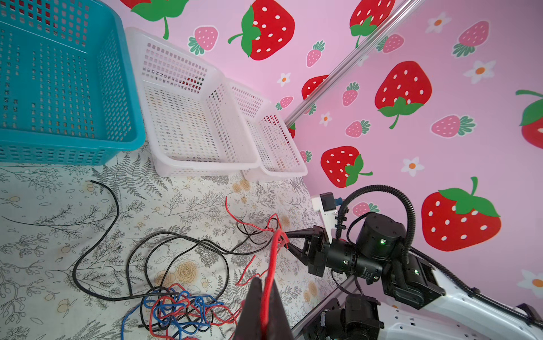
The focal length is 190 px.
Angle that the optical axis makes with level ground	31 degrees
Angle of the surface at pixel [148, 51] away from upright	13 degrees
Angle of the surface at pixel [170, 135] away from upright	88 degrees
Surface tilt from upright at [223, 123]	12 degrees
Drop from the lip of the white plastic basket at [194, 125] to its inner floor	9.9 cm
